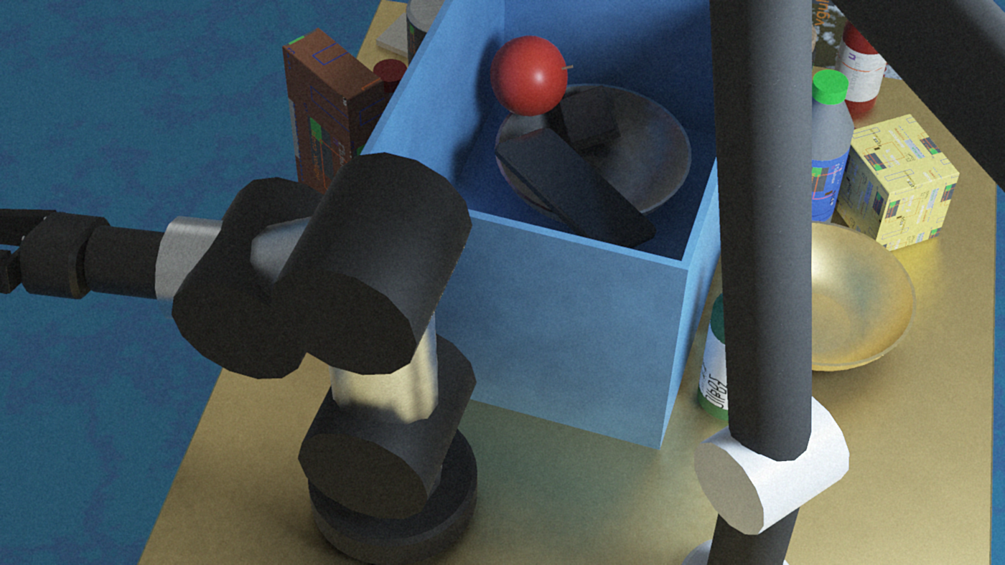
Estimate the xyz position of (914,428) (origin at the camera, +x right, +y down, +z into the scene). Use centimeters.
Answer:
(33.8, 12.0, 127.3)

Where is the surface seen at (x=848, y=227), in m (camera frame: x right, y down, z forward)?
(0.303, -0.048, 1.358)

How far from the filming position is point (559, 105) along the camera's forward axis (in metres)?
1.426

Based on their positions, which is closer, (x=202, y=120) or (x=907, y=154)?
(x=907, y=154)

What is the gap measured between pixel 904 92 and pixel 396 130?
589 mm

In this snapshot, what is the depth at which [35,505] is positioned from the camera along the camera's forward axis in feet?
7.181

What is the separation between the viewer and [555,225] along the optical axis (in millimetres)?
1413

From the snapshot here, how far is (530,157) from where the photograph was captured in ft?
4.438

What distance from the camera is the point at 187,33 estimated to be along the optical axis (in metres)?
2.867

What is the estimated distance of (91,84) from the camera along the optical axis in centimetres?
277.1

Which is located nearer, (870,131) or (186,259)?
(186,259)

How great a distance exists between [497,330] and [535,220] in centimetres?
23.2

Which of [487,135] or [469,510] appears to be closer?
[469,510]

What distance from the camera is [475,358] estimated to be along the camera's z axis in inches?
48.90

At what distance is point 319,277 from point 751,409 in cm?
27.9

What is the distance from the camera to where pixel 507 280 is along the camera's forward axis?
3.803ft

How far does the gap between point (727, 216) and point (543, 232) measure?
0.253 m

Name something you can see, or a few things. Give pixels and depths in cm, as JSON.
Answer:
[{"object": "phone", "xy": [574, 189], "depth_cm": 134.0}]
